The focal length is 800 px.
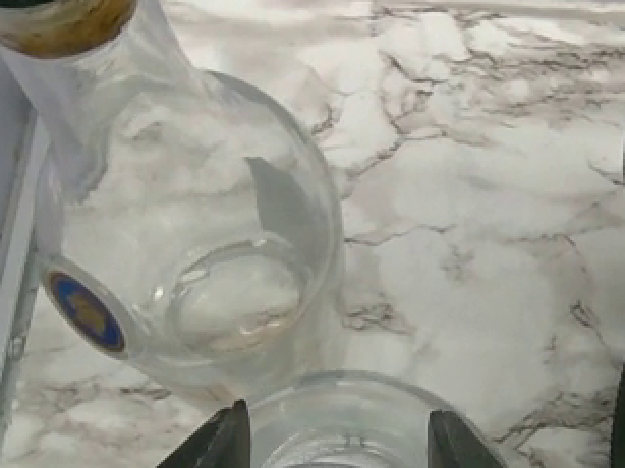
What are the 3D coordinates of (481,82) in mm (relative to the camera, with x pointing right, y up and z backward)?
(85, 75, -403)

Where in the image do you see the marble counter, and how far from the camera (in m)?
(491, 198), 0.379 m

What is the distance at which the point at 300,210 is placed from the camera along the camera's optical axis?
22.1 centimetres

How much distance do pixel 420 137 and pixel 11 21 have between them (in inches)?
10.99

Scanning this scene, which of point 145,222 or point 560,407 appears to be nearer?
point 145,222

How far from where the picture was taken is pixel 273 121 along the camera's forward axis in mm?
220

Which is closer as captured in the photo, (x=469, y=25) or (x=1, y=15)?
(x=1, y=15)

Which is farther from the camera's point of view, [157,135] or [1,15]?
[157,135]

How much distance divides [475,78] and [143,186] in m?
0.26

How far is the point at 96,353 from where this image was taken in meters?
0.36

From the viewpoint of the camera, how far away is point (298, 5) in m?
0.43

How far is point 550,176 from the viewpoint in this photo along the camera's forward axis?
38.1 cm

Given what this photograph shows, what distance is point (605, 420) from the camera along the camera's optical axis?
1.101 ft

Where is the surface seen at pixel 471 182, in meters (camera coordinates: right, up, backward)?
(0.076, 0.024, -0.383)

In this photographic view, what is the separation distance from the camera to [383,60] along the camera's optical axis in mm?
412

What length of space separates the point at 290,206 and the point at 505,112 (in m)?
0.21

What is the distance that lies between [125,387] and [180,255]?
0.18 m

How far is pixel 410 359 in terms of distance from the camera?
0.35 metres
